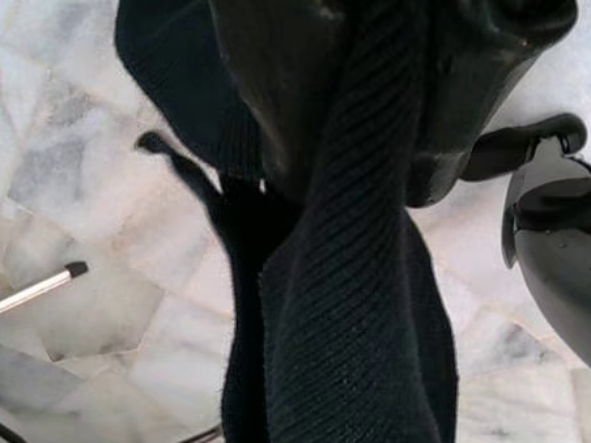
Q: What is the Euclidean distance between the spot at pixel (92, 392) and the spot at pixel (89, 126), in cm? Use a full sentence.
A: The vector from the spot at pixel (92, 392) to the spot at pixel (89, 126) has a length of 56.2 cm.
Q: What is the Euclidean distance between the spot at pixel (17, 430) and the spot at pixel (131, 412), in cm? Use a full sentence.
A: The vector from the spot at pixel (17, 430) to the spot at pixel (131, 412) has a length of 28.9 cm.
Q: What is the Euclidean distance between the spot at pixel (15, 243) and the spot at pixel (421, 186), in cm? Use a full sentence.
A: The vector from the spot at pixel (15, 243) to the spot at pixel (421, 186) has a length of 102.8 cm.
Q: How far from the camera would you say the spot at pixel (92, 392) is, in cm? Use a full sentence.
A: The estimated depth of the spot at pixel (92, 392) from the camera is 108.2 cm.
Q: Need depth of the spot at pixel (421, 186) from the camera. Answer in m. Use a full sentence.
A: In this image, the depth of the spot at pixel (421, 186) is roughly 0.079 m.
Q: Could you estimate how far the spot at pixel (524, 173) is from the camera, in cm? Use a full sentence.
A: From where the picture was taken, the spot at pixel (524, 173) is about 53.7 cm away.
